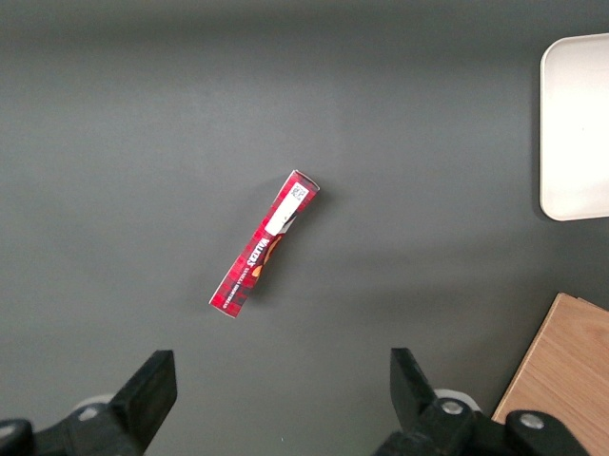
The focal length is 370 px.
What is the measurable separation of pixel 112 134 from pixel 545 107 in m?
0.63

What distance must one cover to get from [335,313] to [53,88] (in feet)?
1.74

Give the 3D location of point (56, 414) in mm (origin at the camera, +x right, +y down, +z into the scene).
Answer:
(-442, 321, 648)

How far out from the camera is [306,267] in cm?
56.9

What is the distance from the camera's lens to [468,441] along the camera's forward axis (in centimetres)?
9.1

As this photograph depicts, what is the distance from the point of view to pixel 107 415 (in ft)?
0.32

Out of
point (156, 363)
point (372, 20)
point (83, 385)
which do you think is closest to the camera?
point (156, 363)

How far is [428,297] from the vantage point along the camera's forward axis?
0.58 metres

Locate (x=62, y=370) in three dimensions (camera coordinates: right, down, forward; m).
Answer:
(-0.400, 0.226, 0.598)

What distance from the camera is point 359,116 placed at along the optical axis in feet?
1.74

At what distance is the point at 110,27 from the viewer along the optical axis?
510 millimetres

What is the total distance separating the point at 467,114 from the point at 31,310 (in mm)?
729

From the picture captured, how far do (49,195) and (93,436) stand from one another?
1.895 feet

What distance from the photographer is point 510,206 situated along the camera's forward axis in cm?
55.5

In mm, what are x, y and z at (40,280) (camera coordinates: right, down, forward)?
(-414, 74, 570)

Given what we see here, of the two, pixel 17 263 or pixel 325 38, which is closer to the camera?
pixel 325 38

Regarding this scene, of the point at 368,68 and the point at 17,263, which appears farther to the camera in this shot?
the point at 17,263

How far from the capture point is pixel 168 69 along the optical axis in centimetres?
52.0

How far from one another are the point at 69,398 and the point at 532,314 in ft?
2.57

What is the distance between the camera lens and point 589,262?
57.7 centimetres

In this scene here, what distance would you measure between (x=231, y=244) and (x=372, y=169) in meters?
0.24

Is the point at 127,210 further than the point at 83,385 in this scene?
No

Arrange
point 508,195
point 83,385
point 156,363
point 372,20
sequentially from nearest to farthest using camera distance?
1. point 156,363
2. point 372,20
3. point 508,195
4. point 83,385
